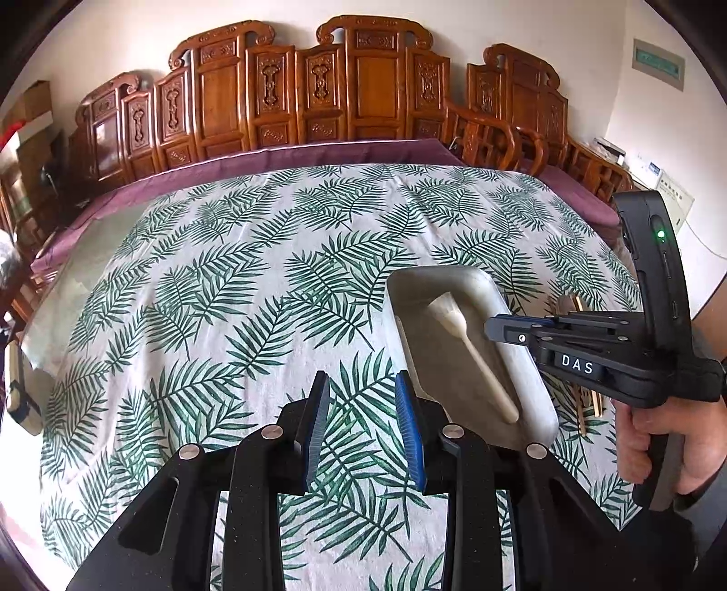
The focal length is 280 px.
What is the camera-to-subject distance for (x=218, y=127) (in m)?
0.939

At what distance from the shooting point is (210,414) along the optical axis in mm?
230

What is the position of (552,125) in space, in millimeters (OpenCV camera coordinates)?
(1084, -1053, 1056)

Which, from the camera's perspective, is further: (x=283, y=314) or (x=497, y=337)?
(x=283, y=314)

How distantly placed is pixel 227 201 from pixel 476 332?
1.664 feet

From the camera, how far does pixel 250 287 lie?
1.108ft

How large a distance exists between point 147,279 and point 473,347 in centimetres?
47.3

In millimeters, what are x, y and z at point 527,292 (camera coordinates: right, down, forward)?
(237, -25, 352)

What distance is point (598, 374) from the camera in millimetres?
95

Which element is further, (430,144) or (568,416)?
(430,144)

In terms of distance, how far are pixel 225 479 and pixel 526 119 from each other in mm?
1724

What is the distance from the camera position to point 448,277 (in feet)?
0.987

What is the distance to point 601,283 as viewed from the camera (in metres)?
0.379

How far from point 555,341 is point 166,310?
0.410 m

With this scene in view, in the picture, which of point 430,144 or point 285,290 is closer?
point 285,290

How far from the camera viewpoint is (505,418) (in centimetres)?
23.6

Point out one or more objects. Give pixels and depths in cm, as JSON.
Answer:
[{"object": "white plastic fork", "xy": [468, 346], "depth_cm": 28.6}, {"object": "grey metal tray", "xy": [532, 378], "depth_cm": 21.7}]

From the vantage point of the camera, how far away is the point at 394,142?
3.442 ft
